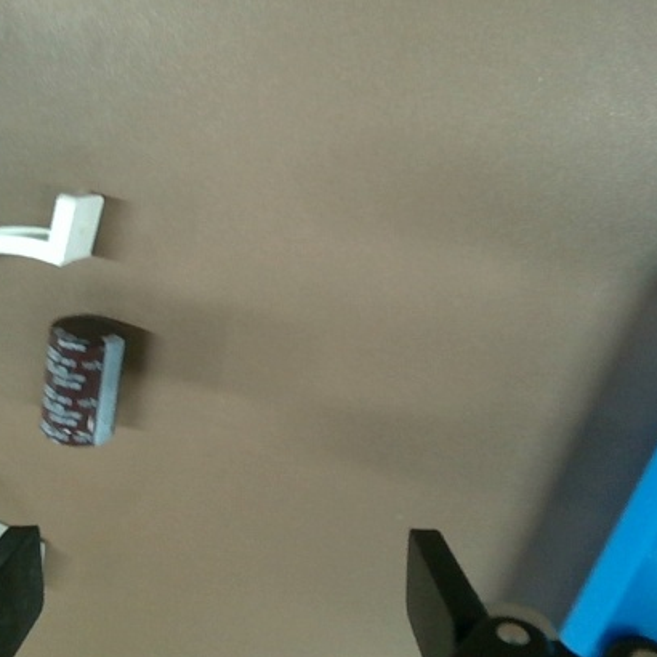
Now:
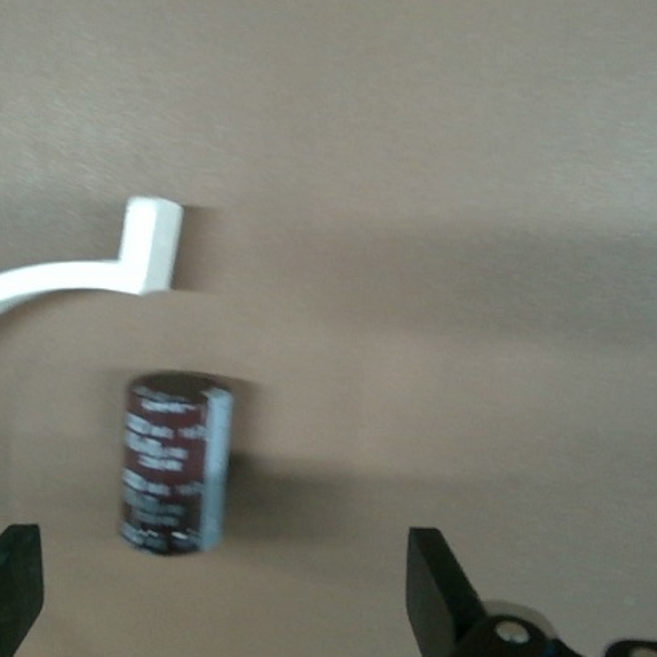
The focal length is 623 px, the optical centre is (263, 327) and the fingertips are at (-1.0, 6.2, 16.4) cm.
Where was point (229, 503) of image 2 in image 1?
[118, 412]
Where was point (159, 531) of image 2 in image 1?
[64, 428]
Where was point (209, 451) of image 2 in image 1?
[102, 378]
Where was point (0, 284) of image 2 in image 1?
out of view
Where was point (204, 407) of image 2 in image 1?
[101, 349]
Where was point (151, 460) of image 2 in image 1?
[60, 380]
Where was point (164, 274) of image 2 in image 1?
[85, 246]
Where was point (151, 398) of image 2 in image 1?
[63, 338]
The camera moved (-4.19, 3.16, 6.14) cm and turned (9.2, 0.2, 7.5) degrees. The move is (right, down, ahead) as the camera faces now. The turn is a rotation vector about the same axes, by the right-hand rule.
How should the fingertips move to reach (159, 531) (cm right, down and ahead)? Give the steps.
Same point in image 1: (64, 428)
Lens distortion: small
Without the rotation = (64, 428) rotated by (-9.2, -0.2, -7.5) degrees = (75, 561)
Shift in x = 75 - 159 = -84 px
Pixels from centre = 75 - 263 = -188 px
Depth = (focal length * move right - pixels from centre * move ahead) / shift = (623 * (-4.19) - (-188) * 6.14) / (-84) = (-2610.37 - (-1154.32)) / (-84) = -1456.05 / (-84) = 17.3 cm
Right of the camera = (x - centre x) * depth / focal length = (159 - 263) * 17.3 / 623 = -2.9 cm
Down from the camera = (y - centre y) * depth / focal length = (531 - 327) * 17.3 / 623 = 5.7 cm
From the fingertips = (right, down, depth) - fingertips = (-2.9, 5.7, 17.3) - (-1.0, 6.2, 16.4) = (-1.9, -0.5, 0.9) cm
Between the fingers? maybe
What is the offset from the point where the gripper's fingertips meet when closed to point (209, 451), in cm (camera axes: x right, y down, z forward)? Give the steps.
Same point in image 1: (102, 378)
Lens distortion: small
Without the rotation = (102, 378) rotated by (-9.2, -0.2, -7.5) degrees = (110, 502)
Shift in x = 110 - 209 = -99 px
Pixels from centre = 110 - 263 = -153 px
Depth = (focal length * move right - pixels from centre * move ahead) / shift = (623 * (-4.19) - (-153) * 6.14) / (-99) = (-2610.37 - (-939.42)) / (-99) = -1670.95 / (-99) = 16.9 cm
Right of the camera = (x - centre x) * depth / focal length = (209 - 263) * 16.9 / 623 = -1.5 cm
Down from the camera = (y - centre y) * depth / focal length = (451 - 327) * 16.9 / 623 = 3.4 cm
From the fingertips = (right, down, depth) - fingertips = (-1.5, 3.4, 16.9) - (-1.0, 6.2, 16.4) = (-0.5, -2.8, 0.5) cm
Between the fingers? no
